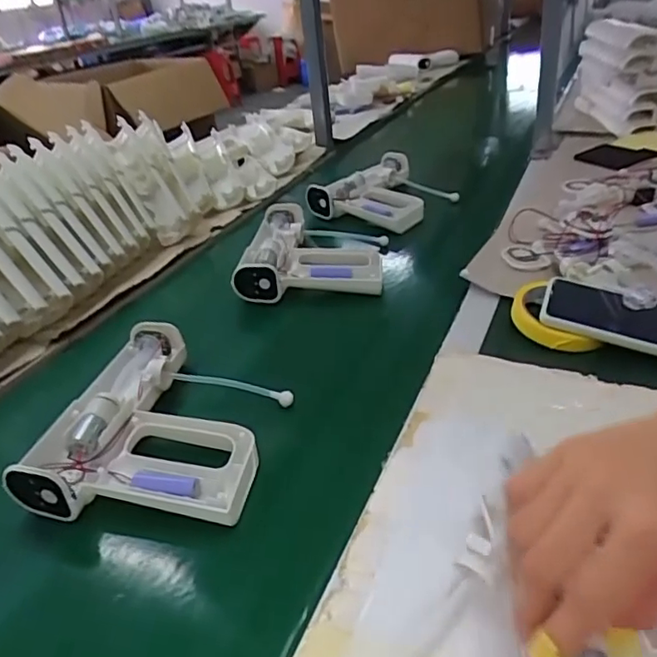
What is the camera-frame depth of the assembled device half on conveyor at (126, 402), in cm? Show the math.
Opposite edges: (174, 325), (61, 521)
Physical size across the line of sight ≈ 20.4 cm
Size in pixels = sqrt((174 - 61)^2 + (521 - 325)^2) = 226 px
Focal length ≈ 570 px
Distance = focal length * physical size / size in pixels = 570 * 20.4 / 226 = 51.5 cm
